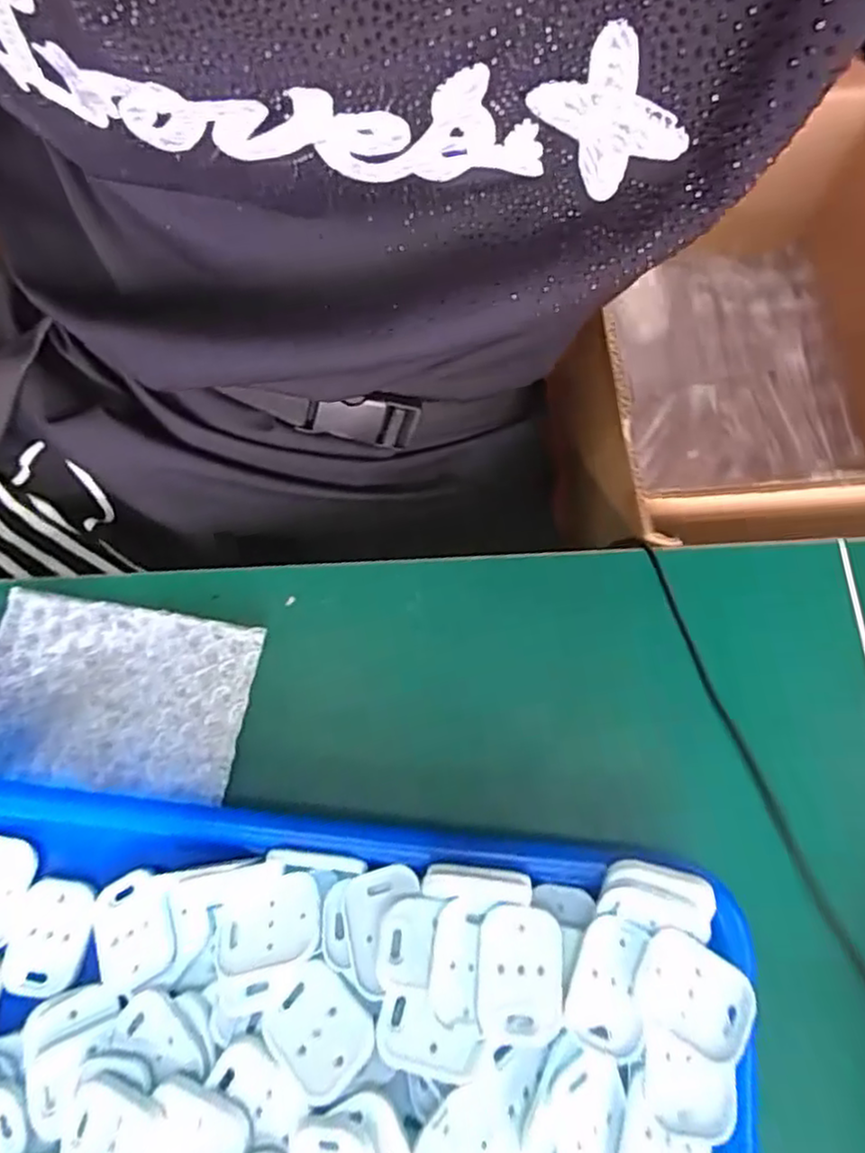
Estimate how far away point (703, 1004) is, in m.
0.242
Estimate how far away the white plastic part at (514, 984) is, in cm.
24.5
